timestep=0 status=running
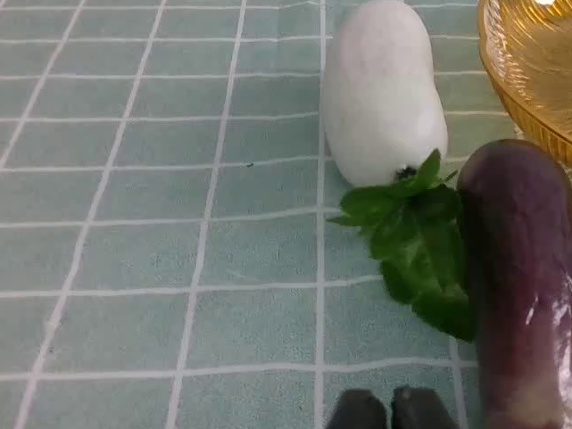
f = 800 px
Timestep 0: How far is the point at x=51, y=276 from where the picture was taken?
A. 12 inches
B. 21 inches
A
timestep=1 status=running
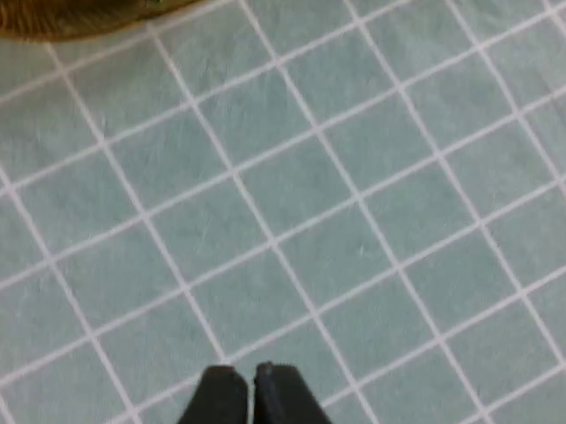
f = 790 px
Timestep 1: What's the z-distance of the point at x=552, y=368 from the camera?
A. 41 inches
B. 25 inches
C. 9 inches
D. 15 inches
D
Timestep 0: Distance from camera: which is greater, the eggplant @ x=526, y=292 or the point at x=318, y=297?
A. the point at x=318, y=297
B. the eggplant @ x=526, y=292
A
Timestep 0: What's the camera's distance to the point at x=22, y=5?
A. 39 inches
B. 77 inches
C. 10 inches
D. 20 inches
D
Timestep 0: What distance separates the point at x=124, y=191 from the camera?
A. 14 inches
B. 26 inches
A
